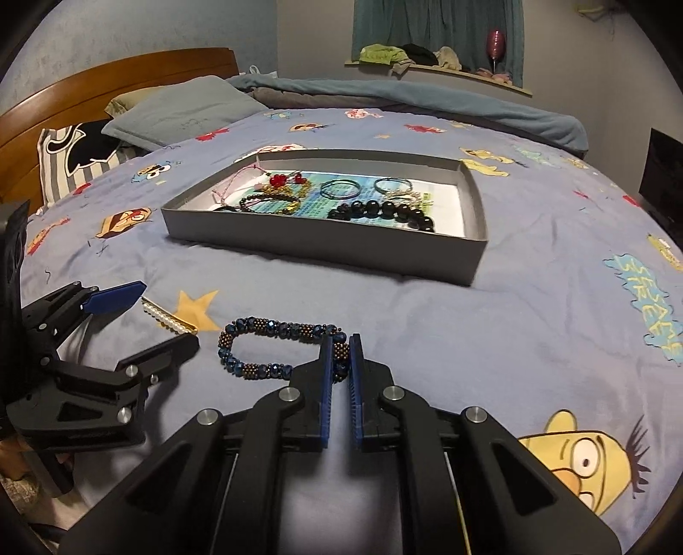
straight-line distance the surface at (354, 297) to the surface at (459, 394) (inches):
3.2
the surface at (494, 192) z distance from camera (inches):
11.1
d(the surface at (261, 365), the surface at (469, 86)) (inches):
95.5
